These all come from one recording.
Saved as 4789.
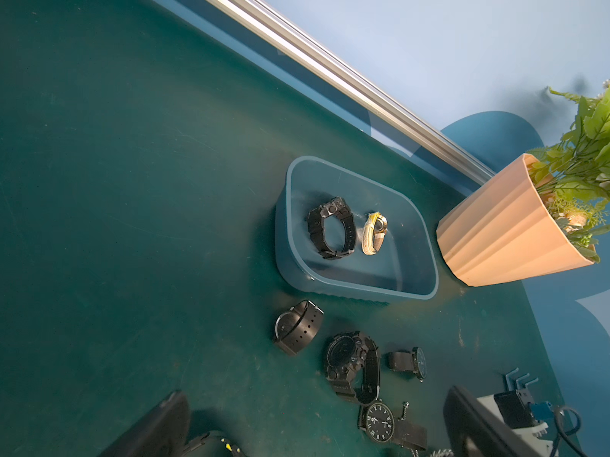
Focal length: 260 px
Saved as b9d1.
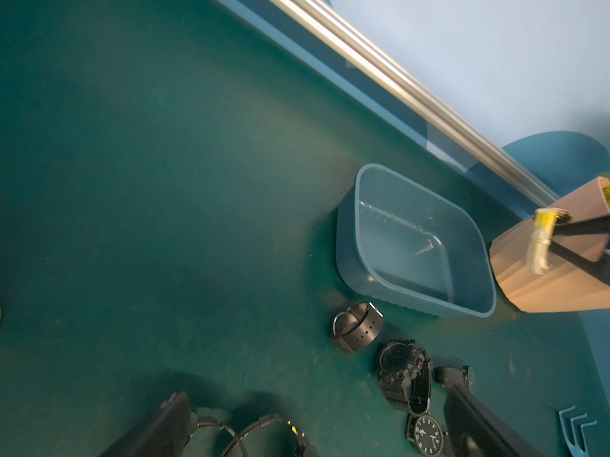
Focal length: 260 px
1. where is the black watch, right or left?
right
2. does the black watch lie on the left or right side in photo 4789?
right
